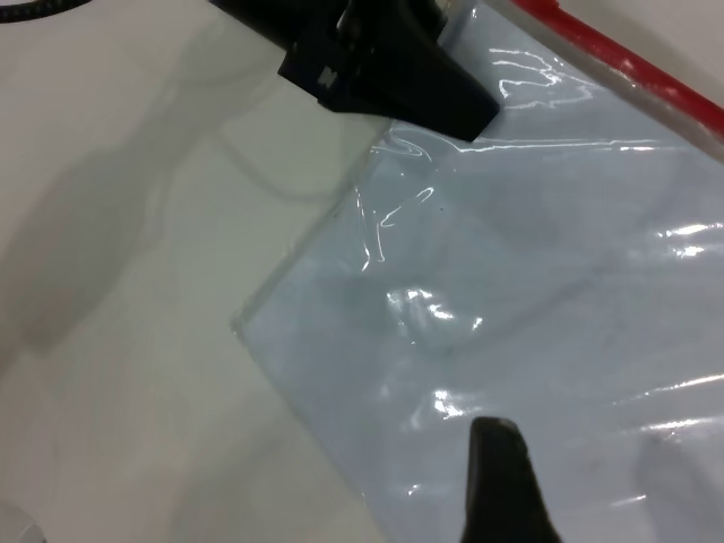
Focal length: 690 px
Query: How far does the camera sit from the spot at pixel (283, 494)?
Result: 0.344 meters
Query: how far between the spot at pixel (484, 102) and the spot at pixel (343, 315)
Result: 0.125 meters
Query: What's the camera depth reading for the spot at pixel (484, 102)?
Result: 0.305 meters
